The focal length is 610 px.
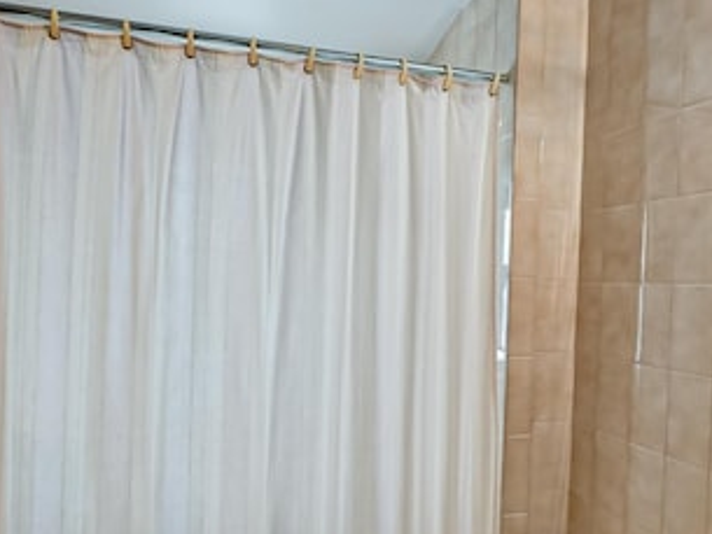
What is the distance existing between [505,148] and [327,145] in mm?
494

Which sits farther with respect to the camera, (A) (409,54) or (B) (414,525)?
(A) (409,54)

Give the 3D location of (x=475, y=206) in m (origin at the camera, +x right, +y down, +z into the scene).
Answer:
(0.32, -0.15, 1.59)

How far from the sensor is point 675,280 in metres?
1.28

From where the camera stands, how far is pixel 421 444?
1.54m

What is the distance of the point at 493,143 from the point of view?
63.0 inches

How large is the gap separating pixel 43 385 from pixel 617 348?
133 centimetres

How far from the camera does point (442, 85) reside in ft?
5.20

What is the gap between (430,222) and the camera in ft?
5.14

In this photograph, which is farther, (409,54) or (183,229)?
(409,54)

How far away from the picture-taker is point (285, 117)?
151 centimetres

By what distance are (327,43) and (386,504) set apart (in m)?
1.67

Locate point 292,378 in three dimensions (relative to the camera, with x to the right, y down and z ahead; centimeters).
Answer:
(-15, 28, 150)

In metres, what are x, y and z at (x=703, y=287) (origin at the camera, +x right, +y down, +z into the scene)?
(0.72, 0.05, 1.20)

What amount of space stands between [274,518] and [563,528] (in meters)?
0.79

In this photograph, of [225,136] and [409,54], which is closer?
[225,136]

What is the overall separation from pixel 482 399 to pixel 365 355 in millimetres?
336

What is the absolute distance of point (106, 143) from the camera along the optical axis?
1403 millimetres

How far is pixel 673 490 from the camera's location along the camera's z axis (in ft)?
4.07

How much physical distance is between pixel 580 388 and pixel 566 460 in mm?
209

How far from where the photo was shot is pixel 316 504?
1.48 metres
